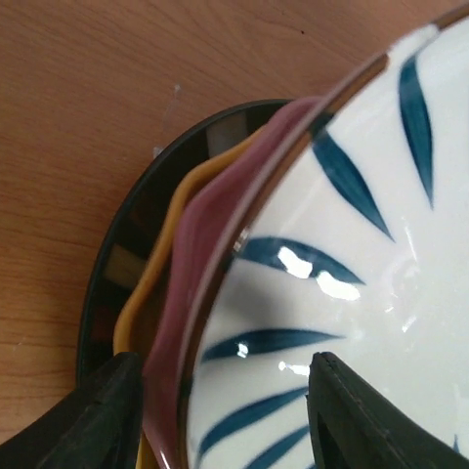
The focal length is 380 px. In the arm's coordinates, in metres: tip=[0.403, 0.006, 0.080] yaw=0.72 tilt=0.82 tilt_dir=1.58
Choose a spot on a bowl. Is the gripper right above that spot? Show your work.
Bowl: at (381, 244)
Going straight down, the gripper lands at: (126, 345)
Error right in the picture ≈ 0.043 m
Error up in the picture ≈ 0.034 m
Picture right, in the arm's axes = (cos(yaw), sin(yaw)) = (cos(0.72), sin(0.72)) = (0.752, 0.659)
Picture up, in the arm's axes = (-sin(yaw), cos(yaw)) = (-0.659, 0.752)
Move = error right * picture right + error up * picture up = 0.043 * (0.752, 0.659) + 0.034 * (-0.659, 0.752) = (0.010, 0.054) m
Target = tip + move = (0.403, 0.006) + (0.010, 0.054) = (0.413, 0.060) m
Distance to move = sqrt(0.010^2 + 0.054^2) = 0.055 m
Lined up (within 0.02 m)? 0.055 >= 0.02, so no
